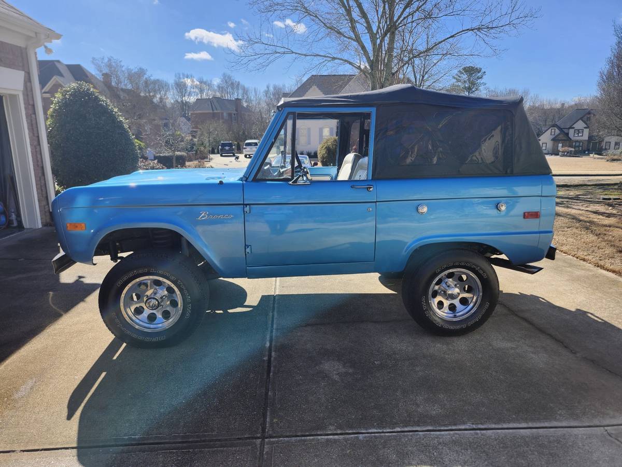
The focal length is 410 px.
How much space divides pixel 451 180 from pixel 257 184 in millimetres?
1808

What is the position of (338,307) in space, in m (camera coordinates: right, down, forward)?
(0.33, 0.87, 4.82)

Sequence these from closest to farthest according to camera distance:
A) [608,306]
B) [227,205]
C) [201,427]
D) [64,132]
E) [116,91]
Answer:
[201,427], [227,205], [608,306], [64,132], [116,91]

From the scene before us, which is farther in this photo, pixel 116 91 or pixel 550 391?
pixel 116 91

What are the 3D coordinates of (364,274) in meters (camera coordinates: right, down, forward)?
(0.79, 0.61, 6.07)

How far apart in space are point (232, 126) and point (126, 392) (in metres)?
59.6

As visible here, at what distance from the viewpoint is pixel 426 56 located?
14.6 m

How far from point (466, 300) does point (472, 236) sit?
67cm

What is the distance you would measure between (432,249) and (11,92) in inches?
346

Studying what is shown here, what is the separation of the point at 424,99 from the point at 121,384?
3.64 meters

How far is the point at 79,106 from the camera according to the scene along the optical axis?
1014cm

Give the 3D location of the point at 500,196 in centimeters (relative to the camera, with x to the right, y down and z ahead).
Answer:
(178, -35, 384)

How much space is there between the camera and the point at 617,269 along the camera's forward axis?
19.0 ft

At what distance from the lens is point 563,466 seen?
8.03ft

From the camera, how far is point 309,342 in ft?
13.0

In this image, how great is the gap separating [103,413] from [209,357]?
3.16 ft

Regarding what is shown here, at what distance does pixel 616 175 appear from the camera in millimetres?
21297

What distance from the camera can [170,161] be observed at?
26750 millimetres

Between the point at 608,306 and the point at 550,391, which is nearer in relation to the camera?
the point at 550,391

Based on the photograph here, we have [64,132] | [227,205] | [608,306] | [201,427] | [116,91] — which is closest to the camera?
[201,427]

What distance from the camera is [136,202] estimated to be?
3.64 metres

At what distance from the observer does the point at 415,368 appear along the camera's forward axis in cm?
352

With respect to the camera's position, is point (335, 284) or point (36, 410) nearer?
point (36, 410)
